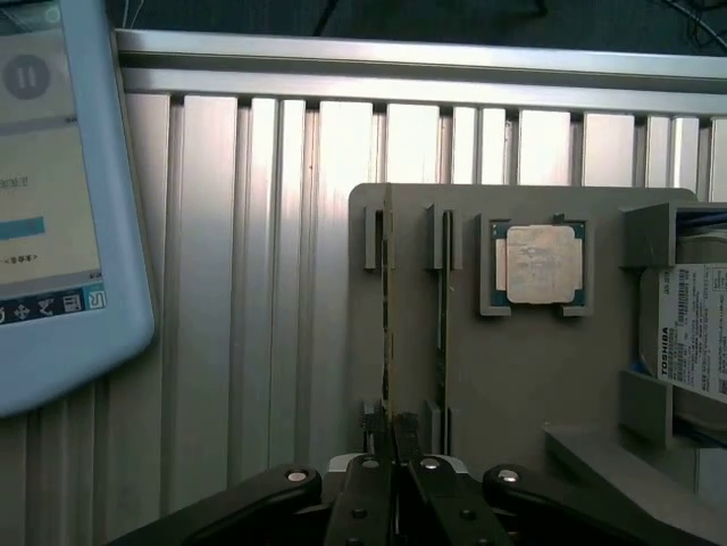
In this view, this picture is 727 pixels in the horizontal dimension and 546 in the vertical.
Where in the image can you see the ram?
(386,330)

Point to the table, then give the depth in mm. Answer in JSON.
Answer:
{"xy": [226, 284], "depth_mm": 262}

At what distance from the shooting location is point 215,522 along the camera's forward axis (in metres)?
0.083

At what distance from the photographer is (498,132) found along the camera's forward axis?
0.268 metres

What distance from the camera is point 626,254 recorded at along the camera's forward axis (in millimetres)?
258

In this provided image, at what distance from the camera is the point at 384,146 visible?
0.268 m

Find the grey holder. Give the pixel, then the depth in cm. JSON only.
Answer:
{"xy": [511, 387], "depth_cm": 26.0}

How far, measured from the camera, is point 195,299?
262 mm

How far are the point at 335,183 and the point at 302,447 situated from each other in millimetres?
157

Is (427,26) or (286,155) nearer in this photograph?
(286,155)

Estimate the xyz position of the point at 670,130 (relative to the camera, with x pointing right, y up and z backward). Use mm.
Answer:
(189, 91, -270)

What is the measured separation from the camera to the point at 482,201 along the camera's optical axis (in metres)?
0.259

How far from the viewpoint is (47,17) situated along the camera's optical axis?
23.0 centimetres

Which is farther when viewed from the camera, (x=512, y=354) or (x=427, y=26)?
(x=427, y=26)

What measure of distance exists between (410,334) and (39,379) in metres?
0.196

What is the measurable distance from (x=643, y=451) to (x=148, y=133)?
0.349 metres

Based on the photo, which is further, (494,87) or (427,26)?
(427,26)

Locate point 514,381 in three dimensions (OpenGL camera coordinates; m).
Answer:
(0.088, -0.060, -0.260)

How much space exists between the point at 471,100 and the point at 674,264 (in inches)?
5.59

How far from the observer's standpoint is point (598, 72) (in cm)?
26.8
